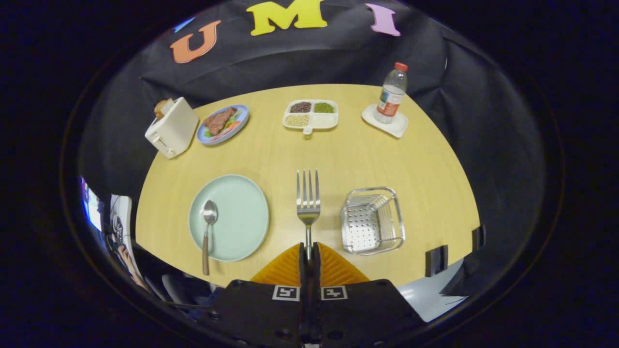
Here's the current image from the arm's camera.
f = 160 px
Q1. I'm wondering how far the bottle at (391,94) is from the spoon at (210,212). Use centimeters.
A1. 54.2 centimeters.

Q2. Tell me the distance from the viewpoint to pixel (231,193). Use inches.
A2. 12.1 inches.

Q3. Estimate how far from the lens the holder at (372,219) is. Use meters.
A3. 0.274 meters.

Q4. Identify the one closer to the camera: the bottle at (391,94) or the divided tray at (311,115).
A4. The bottle.

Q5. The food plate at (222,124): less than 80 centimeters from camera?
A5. Yes.

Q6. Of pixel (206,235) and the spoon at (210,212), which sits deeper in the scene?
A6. The spoon at (210,212).

